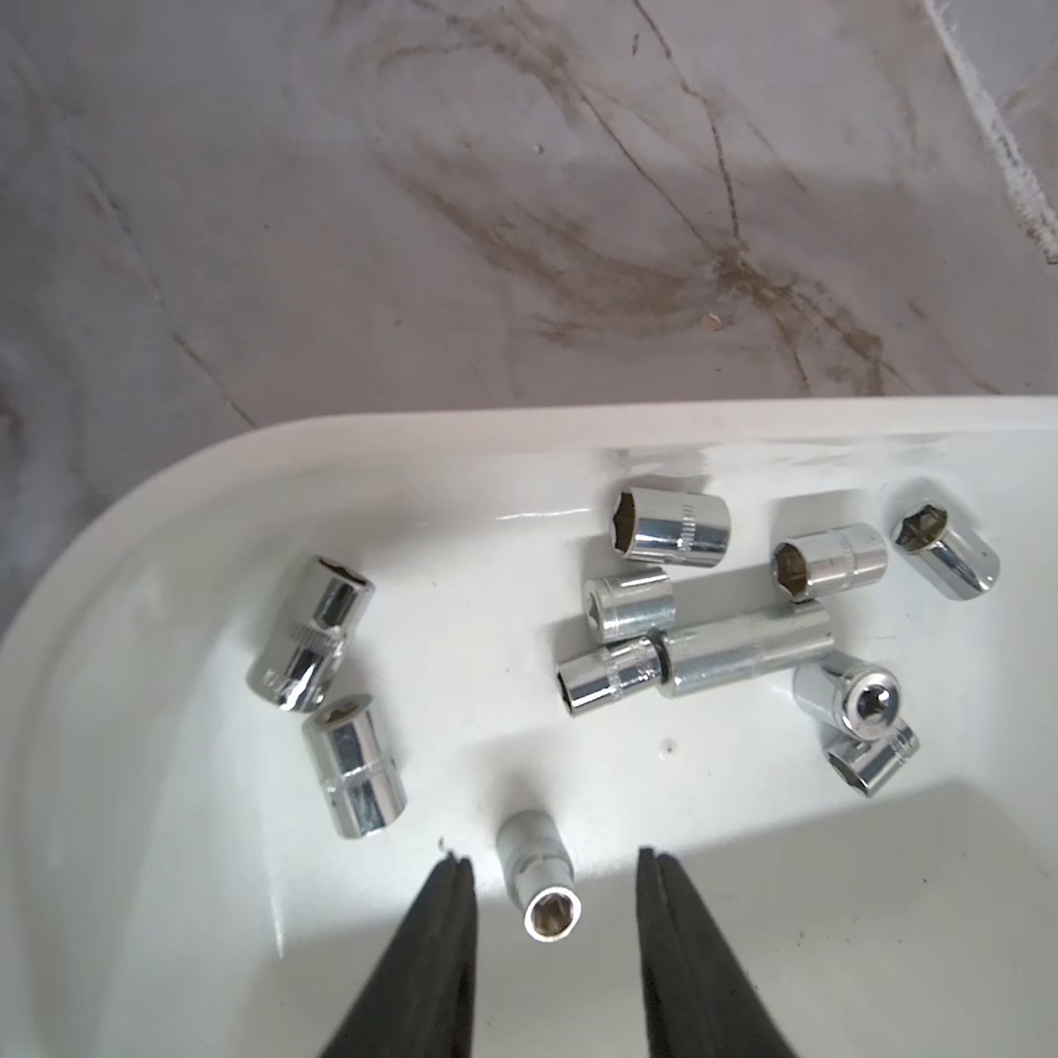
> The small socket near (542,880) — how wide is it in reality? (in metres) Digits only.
0.016
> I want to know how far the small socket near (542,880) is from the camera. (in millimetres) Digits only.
133
